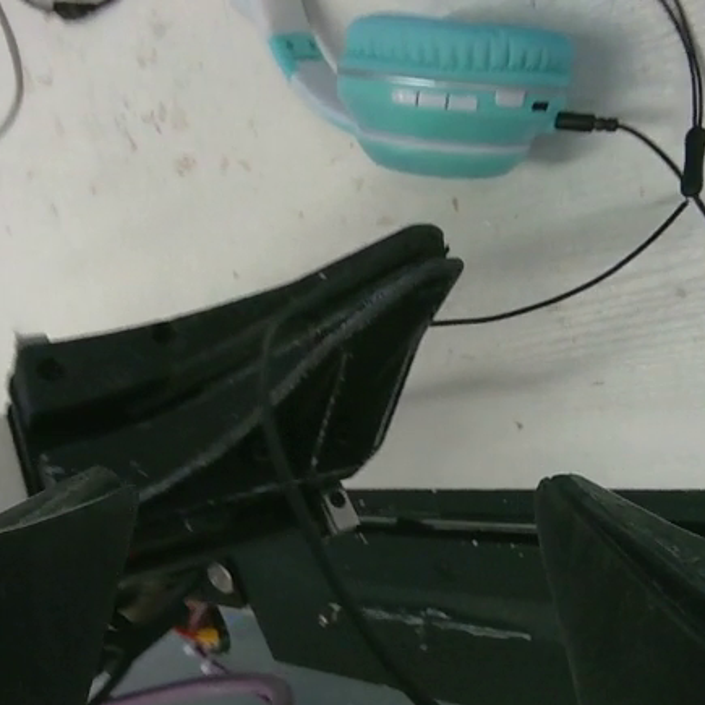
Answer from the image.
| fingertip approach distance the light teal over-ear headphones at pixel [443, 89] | 148 millimeters |
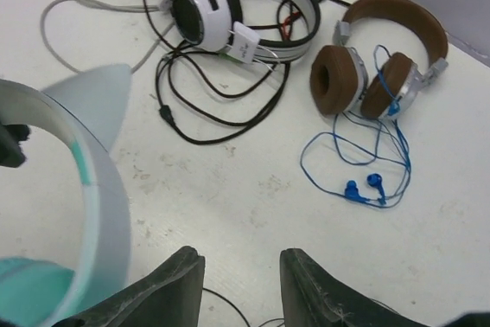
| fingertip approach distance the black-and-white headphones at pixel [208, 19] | 362 millimeters |
